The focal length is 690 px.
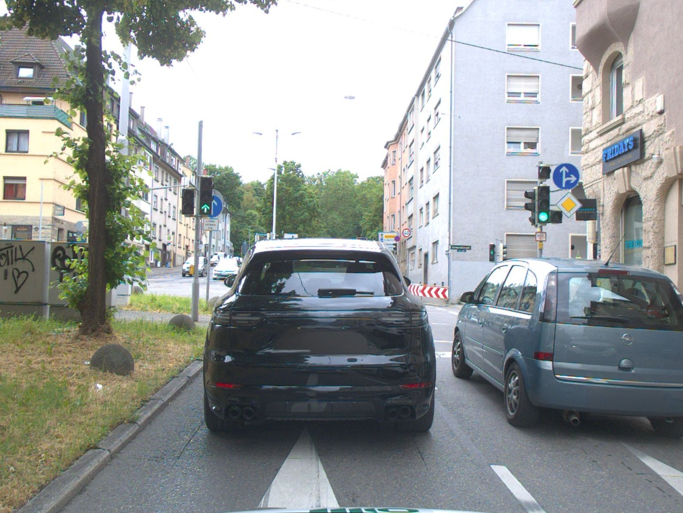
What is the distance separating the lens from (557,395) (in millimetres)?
6153

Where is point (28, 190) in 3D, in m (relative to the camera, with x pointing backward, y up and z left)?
(-45.72, 4.21, 20.96)

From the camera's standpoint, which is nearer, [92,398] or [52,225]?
[92,398]

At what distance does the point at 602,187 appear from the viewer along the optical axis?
676 inches

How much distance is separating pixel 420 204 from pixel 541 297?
4293 cm

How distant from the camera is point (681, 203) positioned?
540 inches

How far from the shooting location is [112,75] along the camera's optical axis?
966cm

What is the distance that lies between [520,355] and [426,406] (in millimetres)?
1698

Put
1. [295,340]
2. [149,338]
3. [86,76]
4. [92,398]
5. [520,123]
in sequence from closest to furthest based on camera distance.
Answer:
[295,340]
[92,398]
[86,76]
[149,338]
[520,123]

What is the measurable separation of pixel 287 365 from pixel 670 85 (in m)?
11.8

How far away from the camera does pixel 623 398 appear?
6.02 m

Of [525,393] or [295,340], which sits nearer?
[295,340]

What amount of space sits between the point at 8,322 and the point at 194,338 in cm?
272

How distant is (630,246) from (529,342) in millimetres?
10930

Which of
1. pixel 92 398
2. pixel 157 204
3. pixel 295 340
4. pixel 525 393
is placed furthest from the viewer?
pixel 157 204

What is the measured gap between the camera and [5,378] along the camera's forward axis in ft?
22.4

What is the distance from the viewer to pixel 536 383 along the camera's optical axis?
20.5ft

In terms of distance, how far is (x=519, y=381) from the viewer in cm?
666

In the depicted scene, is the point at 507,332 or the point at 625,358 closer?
the point at 625,358

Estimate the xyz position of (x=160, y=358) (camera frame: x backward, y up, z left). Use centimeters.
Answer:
(-927, -130, 245)

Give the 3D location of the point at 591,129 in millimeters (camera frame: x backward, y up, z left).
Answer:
(-17766, 3102, -6402)

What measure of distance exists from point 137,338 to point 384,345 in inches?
244

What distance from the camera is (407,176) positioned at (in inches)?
2279
